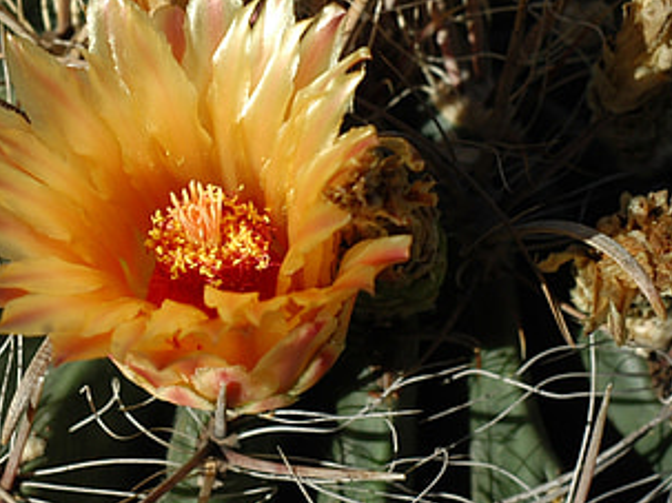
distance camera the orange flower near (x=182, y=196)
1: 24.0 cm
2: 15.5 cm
1
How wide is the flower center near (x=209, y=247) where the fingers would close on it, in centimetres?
1.6 cm
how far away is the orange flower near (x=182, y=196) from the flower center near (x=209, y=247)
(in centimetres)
0.8 cm
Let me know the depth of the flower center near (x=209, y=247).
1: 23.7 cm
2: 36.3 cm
1
